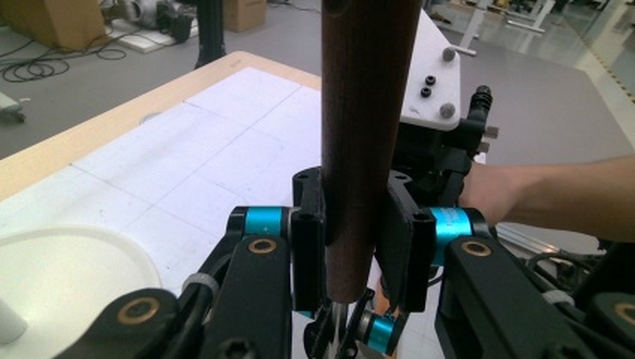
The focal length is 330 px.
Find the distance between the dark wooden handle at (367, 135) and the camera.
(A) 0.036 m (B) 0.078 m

B

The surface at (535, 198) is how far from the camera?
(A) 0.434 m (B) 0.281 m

B

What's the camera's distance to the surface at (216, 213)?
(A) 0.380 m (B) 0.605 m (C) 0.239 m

A

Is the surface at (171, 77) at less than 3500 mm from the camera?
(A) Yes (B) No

A

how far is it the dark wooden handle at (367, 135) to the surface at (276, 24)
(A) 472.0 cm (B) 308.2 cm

B

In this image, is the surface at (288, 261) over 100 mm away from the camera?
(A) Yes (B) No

B

